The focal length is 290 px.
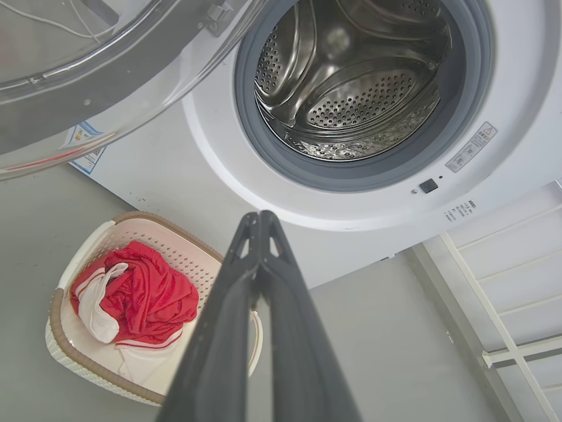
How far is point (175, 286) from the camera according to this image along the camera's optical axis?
19.86 inches

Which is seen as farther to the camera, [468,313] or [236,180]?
[468,313]

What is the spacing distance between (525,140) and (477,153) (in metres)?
0.060

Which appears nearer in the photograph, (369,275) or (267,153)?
(267,153)

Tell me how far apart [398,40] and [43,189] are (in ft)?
2.718

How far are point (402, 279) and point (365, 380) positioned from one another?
744mm

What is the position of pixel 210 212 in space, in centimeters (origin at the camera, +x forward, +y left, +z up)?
(57.1, 14.2, -0.3)

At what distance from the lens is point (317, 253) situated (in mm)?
616

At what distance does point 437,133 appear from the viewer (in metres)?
0.442

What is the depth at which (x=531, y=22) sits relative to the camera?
12.88 inches

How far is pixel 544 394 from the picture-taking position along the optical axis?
57.95 inches

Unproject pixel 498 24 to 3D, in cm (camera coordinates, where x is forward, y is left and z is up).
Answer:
(33.6, -25.9, 22.1)

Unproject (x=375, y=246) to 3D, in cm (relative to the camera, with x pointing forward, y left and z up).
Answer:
(58.0, -18.5, -6.9)

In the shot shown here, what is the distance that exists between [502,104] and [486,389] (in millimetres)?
1763

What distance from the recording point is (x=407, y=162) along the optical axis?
1.565ft

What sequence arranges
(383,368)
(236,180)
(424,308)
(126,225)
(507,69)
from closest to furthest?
1. (507,69)
2. (126,225)
3. (236,180)
4. (383,368)
5. (424,308)

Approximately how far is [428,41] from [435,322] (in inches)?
56.02

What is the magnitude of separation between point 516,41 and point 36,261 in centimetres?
75.2

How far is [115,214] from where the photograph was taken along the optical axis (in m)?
0.577

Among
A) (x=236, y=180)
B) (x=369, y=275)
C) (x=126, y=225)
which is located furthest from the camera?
(x=369, y=275)

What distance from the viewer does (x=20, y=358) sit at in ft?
1.248

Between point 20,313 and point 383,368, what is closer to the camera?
point 20,313

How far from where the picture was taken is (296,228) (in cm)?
57.1
